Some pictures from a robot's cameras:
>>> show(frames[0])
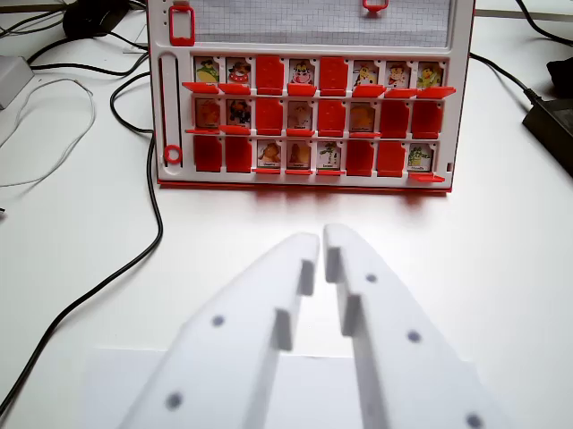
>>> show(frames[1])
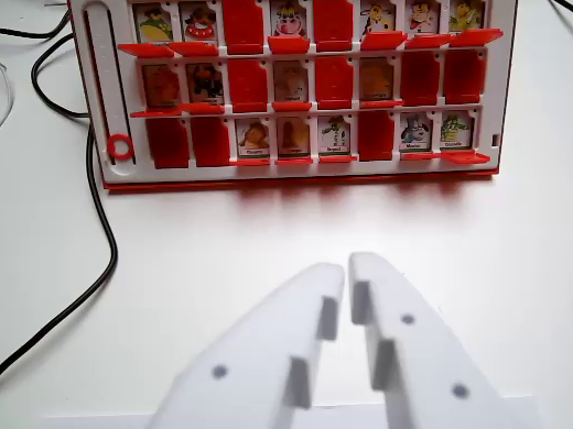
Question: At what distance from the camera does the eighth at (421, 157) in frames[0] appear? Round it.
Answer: Depth: 32 cm.

